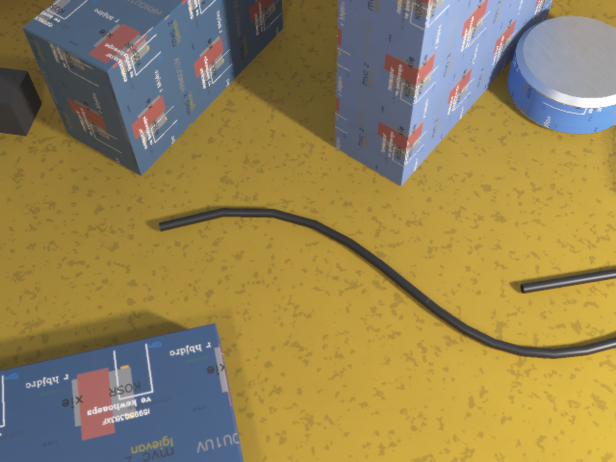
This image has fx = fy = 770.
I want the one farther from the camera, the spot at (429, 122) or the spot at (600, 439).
the spot at (429, 122)
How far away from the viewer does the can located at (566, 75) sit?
0.504 m
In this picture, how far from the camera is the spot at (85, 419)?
0.391 m
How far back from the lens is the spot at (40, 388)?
0.401 m
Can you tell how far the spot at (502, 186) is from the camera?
0.500 m
